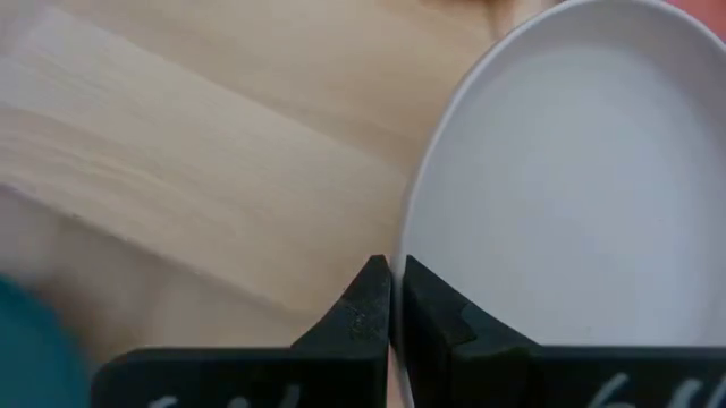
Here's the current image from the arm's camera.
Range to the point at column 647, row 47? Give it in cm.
roughly 13.9 centimetres
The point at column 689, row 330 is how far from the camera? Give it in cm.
roughly 15.6 centimetres
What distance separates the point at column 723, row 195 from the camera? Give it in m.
roughly 0.163 metres
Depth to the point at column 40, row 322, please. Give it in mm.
roughly 174 millimetres
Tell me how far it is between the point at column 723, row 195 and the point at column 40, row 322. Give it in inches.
roughly 12.6 inches
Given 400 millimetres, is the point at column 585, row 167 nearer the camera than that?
yes
